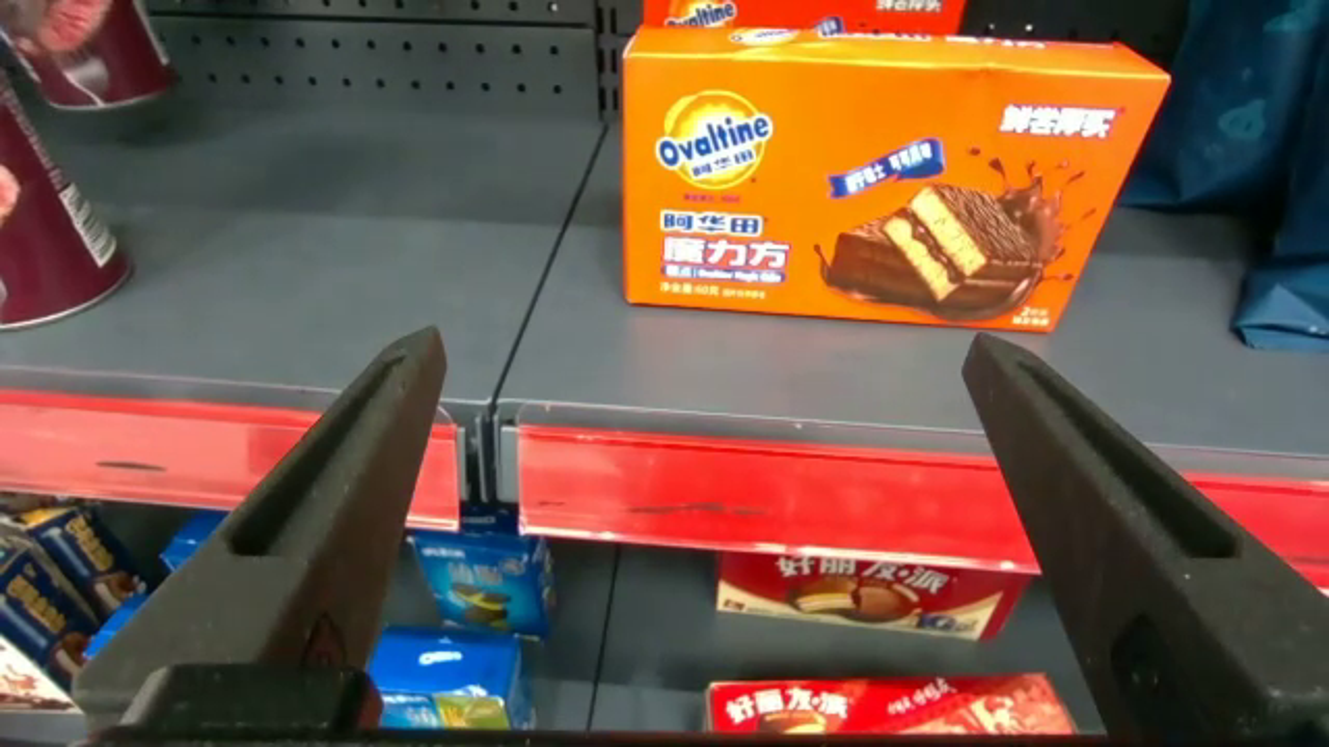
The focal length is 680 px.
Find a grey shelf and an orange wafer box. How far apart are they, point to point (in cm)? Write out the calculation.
Grey shelf: at (312, 291), depth ≈ 29.8 cm
Orange wafer box: at (883, 177), depth ≈ 24.3 cm
Gap across the image ≈ 23.6 cm
Depth gap = 29.8 - 24.3 = 5.5 cm
Total distance = √(gap across the image² + depth gap²) = √(23.6² + 5.5²) = 24.2 cm
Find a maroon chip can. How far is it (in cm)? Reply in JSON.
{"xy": [42, 208], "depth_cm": 26.5}
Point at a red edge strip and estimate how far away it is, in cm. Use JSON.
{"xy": [790, 499], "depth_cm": 24.0}
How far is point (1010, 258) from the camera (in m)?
0.25
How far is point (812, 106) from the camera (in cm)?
23.1
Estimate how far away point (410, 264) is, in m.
0.31
